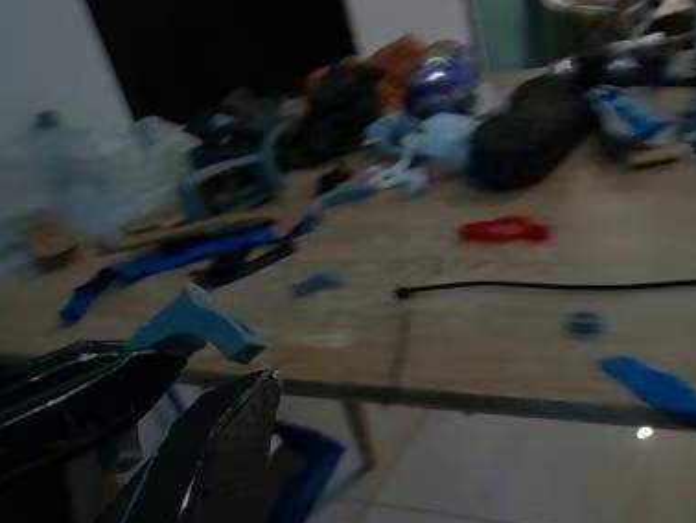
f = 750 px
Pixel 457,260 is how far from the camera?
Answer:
48.7 centimeters
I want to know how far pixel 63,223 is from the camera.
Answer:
74.1 centimeters
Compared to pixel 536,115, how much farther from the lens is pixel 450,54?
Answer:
16.8 centimeters
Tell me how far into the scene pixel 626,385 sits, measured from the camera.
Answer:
31.1 centimeters
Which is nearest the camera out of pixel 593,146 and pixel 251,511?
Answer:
pixel 251,511
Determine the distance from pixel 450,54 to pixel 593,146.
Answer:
24.2 centimeters
